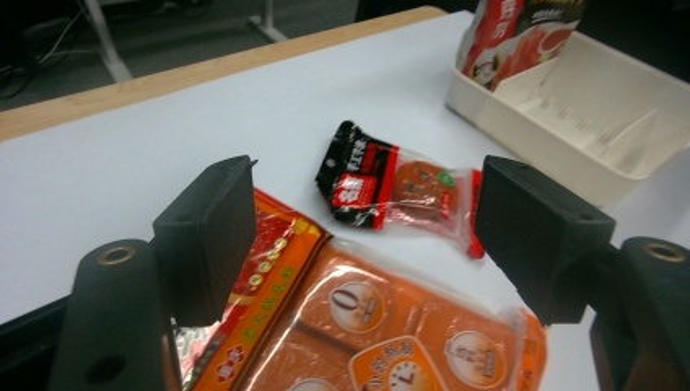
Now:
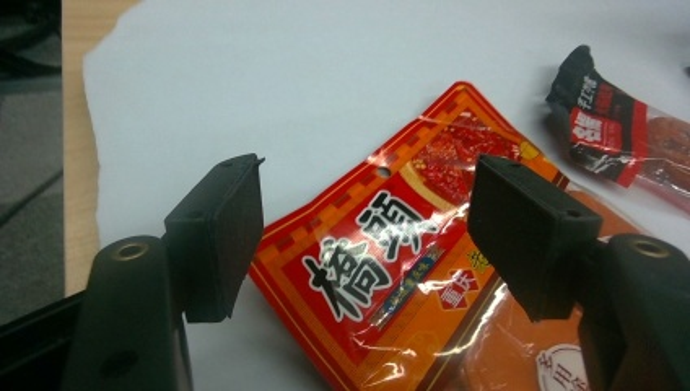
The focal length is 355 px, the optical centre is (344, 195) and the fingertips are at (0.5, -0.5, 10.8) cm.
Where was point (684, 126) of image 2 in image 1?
[423, 166]
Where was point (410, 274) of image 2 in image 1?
[199, 362]
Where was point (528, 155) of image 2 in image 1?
[299, 231]
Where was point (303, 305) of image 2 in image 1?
out of view
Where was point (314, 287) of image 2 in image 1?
out of view
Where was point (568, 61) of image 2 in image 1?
[336, 136]
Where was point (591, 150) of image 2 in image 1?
[350, 210]
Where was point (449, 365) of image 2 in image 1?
out of view
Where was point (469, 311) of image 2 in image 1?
[236, 379]
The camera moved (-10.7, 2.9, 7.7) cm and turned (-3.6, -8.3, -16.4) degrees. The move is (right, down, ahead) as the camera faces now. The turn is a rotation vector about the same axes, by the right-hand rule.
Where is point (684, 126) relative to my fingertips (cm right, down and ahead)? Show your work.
Match in image 1: (423, 166)
Lens distortion: small
Without the rotation = (423, 166) rotated by (3.6, 8.3, 16.4) degrees = (488, 174)
Parallax in x = 488 − 684 = -196 px
Pixels from centre = 488 − 344 = 144 px
Depth = (focal length × move right − pixels from centre × move ahead) ÷ parallax = (355 × (-10.7) − 144 × 7.7) ÷ (-196) = (-3798.5 − 1108.8) ÷ (-196) = -4907.3 ÷ (-196) = 25.0 cm
Right of the camera ≈ 24.2 cm
Down from the camera ≈ -5.0 cm
Offset = (right, down, depth) − fingertips = (24.2, -5.0, 25.0) − (0.5, -0.5, 10.8) = (23.7, -4.5, 14.2) cm
Would the fingertips close on that exact spot? no
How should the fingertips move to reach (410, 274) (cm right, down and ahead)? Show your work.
Match in image 1: (199, 362)
Lens distortion: small
Without the rotation = (199, 362) rotated by (3.6, 8.3, 16.4) degrees = (224, 291)
Parallax in x = 224 − 410 = -186 px
Pixels from centre = 224 − 344 = -120 px
Depth = (focal length × move right − pixels from centre × move ahead) ÷ parallax = (355 × (-10.7) − (-120) × 7.7) ÷ (-186) = (-3798.5 − (-924)) ÷ (-186) = -2874.5 ÷ (-186) = 15.5 cm
Right of the camera = (x − centre x) × depth ÷ focal length = (410 − 344) × 15.5 ÷ 355 = 2.9 cm
Down from the camera = (y − centre y) × depth ÷ focal length = (274 − 195) × 15.5 ÷ 355 = 3.4 cm
Offset = (right, down, depth) − fingertips = (2.9, 3.4, 15.5) − (0.5, -0.5, 10.8) = (2.4, 3.9, 4.7) cm
Would the fingertips close on that exact spot? no
